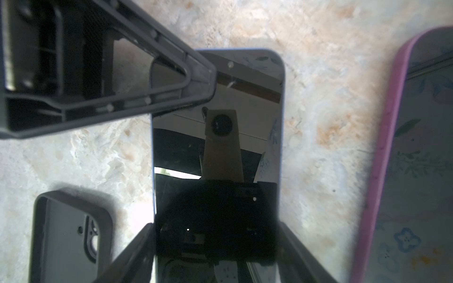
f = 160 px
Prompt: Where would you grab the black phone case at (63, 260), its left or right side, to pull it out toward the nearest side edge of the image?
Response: Left.

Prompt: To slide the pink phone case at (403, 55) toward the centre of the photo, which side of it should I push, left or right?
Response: Right.

